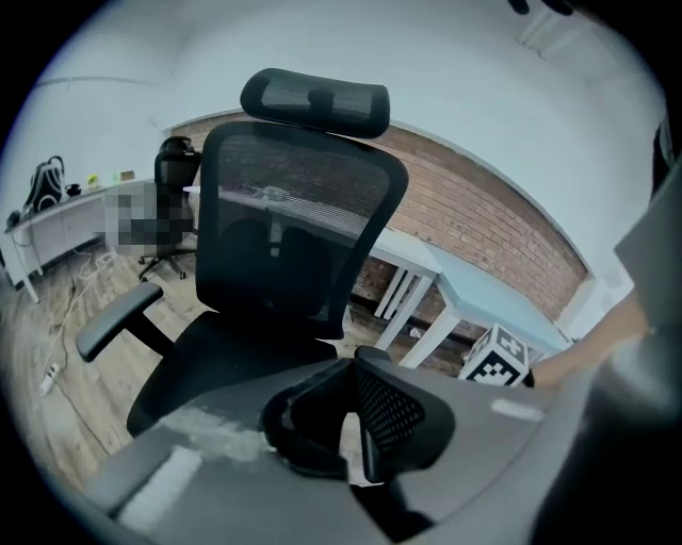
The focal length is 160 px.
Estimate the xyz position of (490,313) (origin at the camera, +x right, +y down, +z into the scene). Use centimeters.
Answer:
(46.4, 10.6, 41.5)

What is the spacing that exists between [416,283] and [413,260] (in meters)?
0.126

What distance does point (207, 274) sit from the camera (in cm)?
35.5

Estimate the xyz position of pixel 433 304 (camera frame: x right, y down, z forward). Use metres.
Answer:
(0.736, 0.209, 1.284)

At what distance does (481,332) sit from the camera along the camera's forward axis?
129.6 centimetres

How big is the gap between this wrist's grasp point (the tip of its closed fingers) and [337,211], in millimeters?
309

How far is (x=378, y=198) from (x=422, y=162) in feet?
2.912

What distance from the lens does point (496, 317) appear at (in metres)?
0.414

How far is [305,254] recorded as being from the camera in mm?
363

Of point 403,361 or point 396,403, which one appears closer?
point 396,403

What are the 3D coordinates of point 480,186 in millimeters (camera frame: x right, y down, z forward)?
(896, -640, 811)

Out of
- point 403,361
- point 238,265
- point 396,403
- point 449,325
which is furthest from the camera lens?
point 403,361

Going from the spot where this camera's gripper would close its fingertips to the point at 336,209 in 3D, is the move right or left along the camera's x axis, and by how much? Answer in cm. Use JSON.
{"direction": "left", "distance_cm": 3.3}

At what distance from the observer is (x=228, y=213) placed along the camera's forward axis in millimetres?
318

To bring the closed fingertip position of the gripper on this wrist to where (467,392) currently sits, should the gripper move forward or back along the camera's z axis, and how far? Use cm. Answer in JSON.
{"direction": "back", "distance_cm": 5.8}

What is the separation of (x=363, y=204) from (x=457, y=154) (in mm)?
1036

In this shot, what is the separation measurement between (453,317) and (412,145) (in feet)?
3.472

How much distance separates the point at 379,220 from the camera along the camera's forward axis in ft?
1.147

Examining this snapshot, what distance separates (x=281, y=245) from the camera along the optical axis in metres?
0.352

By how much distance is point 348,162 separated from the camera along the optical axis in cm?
30.6

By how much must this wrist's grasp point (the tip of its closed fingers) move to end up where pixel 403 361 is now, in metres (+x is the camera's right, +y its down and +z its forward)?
(0.243, 0.313, 0.552)

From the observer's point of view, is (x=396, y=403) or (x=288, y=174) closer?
(x=396, y=403)

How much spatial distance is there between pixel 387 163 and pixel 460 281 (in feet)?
1.692

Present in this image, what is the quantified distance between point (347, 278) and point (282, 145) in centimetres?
35.2

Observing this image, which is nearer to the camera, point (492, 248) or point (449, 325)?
point (449, 325)

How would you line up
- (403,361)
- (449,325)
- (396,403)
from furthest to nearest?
(403,361) > (449,325) > (396,403)

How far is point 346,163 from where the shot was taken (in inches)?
12.07
